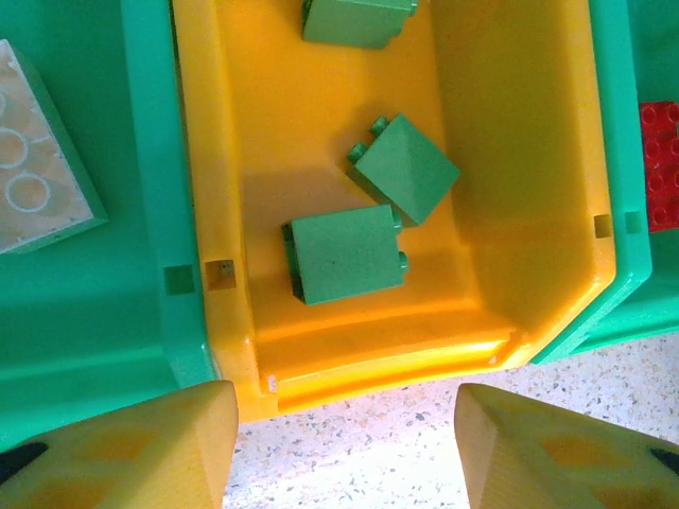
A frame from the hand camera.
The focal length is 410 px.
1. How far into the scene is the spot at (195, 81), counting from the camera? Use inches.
3.8 inches
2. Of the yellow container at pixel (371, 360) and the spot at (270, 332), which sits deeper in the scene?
the spot at (270, 332)
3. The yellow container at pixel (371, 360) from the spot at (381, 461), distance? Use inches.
3.1 inches
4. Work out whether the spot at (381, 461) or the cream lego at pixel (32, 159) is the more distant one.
the spot at (381, 461)
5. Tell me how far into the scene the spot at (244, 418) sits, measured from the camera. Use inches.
5.6 inches
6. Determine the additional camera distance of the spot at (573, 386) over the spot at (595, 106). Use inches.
3.7 inches
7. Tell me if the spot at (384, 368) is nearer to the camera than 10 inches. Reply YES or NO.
YES
